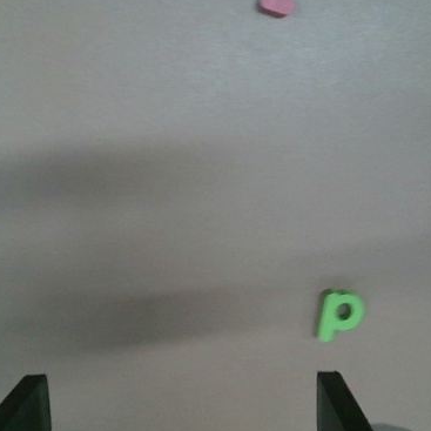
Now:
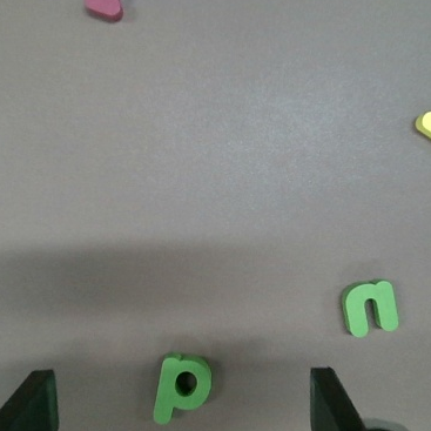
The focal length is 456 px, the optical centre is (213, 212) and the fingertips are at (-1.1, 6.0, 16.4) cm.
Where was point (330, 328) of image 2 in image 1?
out of view
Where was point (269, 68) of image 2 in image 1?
[410, 53]
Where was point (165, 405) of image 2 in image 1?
[326, 328]
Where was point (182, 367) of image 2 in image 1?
[341, 299]
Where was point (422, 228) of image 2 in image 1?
out of view
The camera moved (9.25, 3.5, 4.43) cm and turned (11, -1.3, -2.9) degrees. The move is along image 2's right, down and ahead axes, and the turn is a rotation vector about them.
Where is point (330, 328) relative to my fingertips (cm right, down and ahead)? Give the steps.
Match in image 1: out of view, so can't triangulate
Estimated depth ~ 21.7 cm
Right of the camera = (x - centre x) * depth / focal length = (330 - 213) * 21.7 / 456 = 5.6 cm
Down from the camera = (y - centre y) * depth / focal length = (328 - 212) * 21.7 / 456 = 5.5 cm
Offset = (right, down, depth) - fingertips = (5.6, 5.5, 21.7) - (-1.1, 6.0, 16.4) = (6.7, -0.5, 5.3) cm
Between the fingers? no
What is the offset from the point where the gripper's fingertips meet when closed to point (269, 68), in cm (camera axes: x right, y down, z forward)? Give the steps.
Match in image 1: (410, 53)
Lens distortion: small
Without the rotation = (410, 53) rotated by (-11, 1.3, 2.9) degrees = (419, 155)
Parallax in x = 419 - 269 = 150 px
Pixels from centre = 419 - 213 = 206 px
Depth = (focal length * move right - pixels from centre * move ahead) / parallax = (456 * 9.25 - 206 * 4.43) / 150 = (4218 - 912.58) / 150 = 3305.42 / 150 = 22.0 cm
Right of the camera = (x - centre x) * depth / focal length = (269 - 213) * 22.0 / 456 = 2.7 cm
Down from the camera = (y - centre y) * depth / focal length = (68 - 212) * 22.0 / 456 = -6.9 cm
Offset = (right, down, depth) - fingertips = (2.7, -6.9, 22.0) - (-1.1, 6.0, 16.4) = (3.8, -12.9, 5.6) cm
Between the fingers? no
